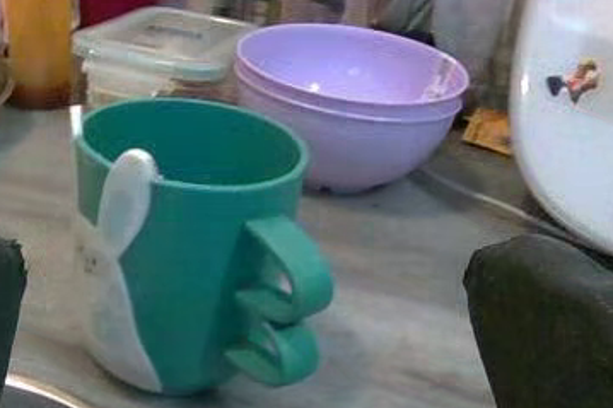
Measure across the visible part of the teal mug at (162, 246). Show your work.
Actual span: about 7.6 cm
Edge pixels: (81, 253), (309, 235)
Apparent span = sqrt((309 - 81)^2 + (253 - 235)^2) = 229 px
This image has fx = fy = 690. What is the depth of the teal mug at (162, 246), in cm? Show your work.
Depth = focal length * actual span / apparent span = 690 * 7.6 / 229 = 22.9 cm
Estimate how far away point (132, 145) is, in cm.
26.0
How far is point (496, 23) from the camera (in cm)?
55.3
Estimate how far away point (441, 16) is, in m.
0.562
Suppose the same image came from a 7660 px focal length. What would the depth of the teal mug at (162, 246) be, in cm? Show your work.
Depth = focal length * actual span / apparent span = 7660 * 7.6 / 229 = 254.2 cm
